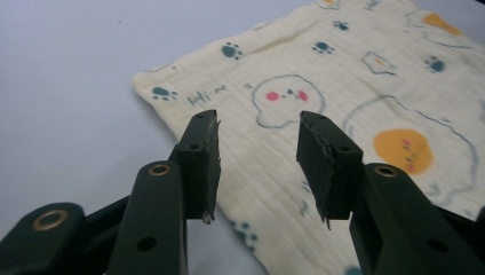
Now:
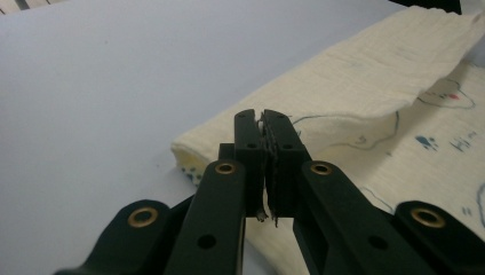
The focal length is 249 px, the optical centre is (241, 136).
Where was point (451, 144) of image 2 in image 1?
out of view
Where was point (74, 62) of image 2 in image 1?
[83, 49]
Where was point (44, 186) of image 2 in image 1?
hidden
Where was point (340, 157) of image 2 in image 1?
hidden
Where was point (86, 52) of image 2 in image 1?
[97, 35]
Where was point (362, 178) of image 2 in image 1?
hidden
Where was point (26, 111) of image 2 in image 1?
[28, 121]
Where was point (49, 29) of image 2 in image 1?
out of view
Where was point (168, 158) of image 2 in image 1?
hidden
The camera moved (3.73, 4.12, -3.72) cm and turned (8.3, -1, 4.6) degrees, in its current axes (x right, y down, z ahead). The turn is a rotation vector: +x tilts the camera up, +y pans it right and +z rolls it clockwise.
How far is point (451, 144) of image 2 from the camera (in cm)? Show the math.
In image 1: out of view, so can't triangulate
Depth by eye ≈ 18.0 cm
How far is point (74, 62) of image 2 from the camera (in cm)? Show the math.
In image 1: (83, 49)
Lens distortion: small
With the camera's turn undone = (83, 49) rotated by (-8.3, 1, -4.6) degrees = (90, 100)
Shift in y = 100 − 62 = 38 px
Pixels from centre = 100 − 136 = -36 px
Depth = (focal length × move down − pixels from centre × move ahead) ÷ shift = (249 × 4.12 − (-36) × (-3.72)) ÷ 38 = (1025.88 − 133.92) ÷ 38 = 891.96 ÷ 38 = 23.5 cm
